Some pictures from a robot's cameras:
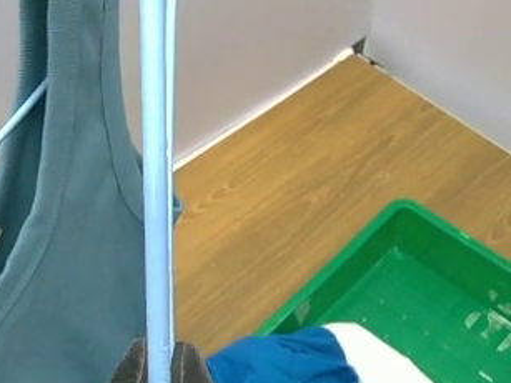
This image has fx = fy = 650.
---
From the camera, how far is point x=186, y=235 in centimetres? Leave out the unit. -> 69
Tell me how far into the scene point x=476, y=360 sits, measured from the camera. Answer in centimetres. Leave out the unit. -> 59
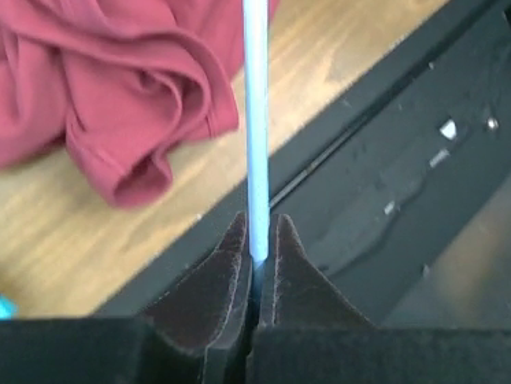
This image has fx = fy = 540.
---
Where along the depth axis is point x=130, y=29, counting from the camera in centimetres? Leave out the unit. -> 28
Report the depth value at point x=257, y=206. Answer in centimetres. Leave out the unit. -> 11
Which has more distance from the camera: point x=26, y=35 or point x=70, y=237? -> point x=70, y=237
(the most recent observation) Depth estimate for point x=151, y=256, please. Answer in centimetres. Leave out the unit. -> 36
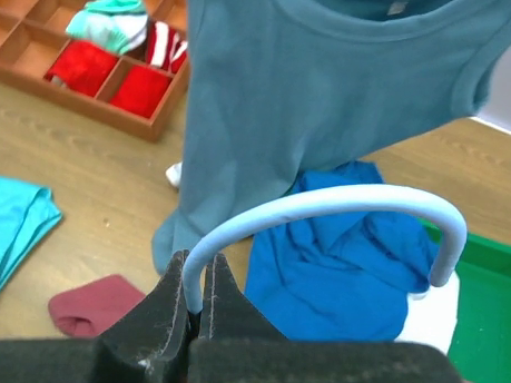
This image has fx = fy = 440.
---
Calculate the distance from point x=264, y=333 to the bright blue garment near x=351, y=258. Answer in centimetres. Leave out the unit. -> 48
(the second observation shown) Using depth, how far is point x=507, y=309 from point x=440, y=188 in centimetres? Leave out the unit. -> 13
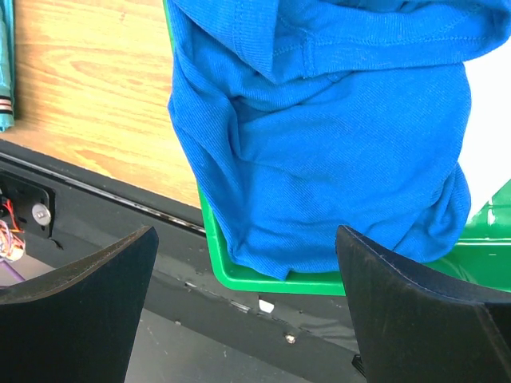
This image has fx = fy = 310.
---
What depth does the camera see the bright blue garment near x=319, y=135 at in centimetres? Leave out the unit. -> 22
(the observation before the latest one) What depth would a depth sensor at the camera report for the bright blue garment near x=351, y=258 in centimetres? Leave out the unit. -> 55
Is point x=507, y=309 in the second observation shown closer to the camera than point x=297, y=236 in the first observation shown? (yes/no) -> yes
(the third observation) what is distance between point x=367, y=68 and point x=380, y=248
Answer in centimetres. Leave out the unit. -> 25
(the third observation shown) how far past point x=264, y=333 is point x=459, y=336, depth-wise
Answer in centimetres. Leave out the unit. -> 49
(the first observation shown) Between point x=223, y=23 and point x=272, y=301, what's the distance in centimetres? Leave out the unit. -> 29
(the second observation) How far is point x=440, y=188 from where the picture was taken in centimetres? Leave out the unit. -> 43
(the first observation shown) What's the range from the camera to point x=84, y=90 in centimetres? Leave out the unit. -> 34
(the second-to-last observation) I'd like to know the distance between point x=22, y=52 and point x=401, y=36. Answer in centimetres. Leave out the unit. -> 56
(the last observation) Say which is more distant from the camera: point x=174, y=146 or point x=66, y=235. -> point x=66, y=235
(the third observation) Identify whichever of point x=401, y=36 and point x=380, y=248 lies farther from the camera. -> point x=380, y=248
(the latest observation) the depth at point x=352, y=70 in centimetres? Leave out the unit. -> 20
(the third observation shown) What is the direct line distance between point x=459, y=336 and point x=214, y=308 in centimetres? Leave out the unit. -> 57
